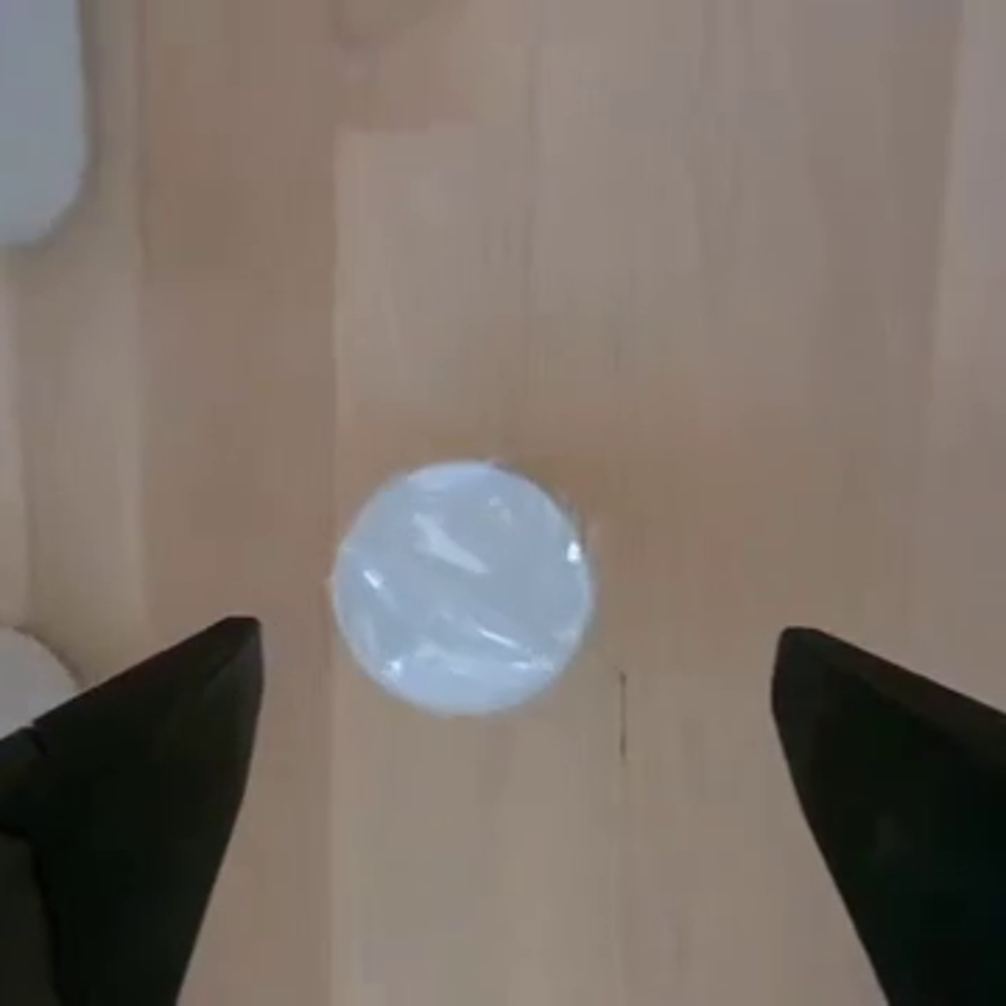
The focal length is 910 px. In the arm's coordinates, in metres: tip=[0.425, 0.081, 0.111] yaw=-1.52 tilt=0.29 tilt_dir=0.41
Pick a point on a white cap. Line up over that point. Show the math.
White cap: at (459, 591)
Going straight down, the gripper lands at: (526, 602)
Gap right in the picture ≈ -0.011 m
Gap up in the picture ≈ 0.002 m
Picture right, in the arm's axes = (cos(yaw), sin(yaw)) = (cos(-1.52), sin(-1.52)) = (0.051, -0.999)
Picture up, in the arm's axes = (-sin(yaw), cos(yaw)) = (0.999, 0.051)
Move = gap right · picture right + gap up · picture up = -0.011 · (0.051, -0.999) + 0.002 · (0.999, 0.051) = (0.001, 0.011) m
Goal = tip + move = (0.425, 0.081) + (0.001, 0.011) = (0.426, 0.092) m
Distance to move = √(0.001² + 0.011²) = 0.011 m
Lined up already (within 0.02 m)? 0.011 < 0.02, so yes
